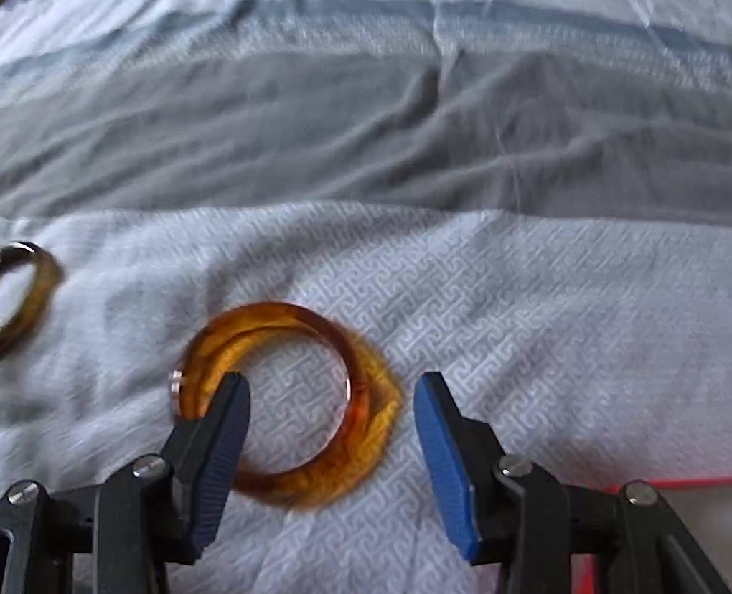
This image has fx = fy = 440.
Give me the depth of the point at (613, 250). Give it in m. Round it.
About 0.18 metres from the camera.
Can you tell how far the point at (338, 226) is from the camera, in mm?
About 192 millimetres from the camera.
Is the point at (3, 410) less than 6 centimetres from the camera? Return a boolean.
False
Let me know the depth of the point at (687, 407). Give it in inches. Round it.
Around 6 inches.
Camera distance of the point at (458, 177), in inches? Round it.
Estimated at 8 inches.
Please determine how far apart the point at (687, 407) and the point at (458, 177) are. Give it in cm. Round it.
Straight line: 15 centimetres.
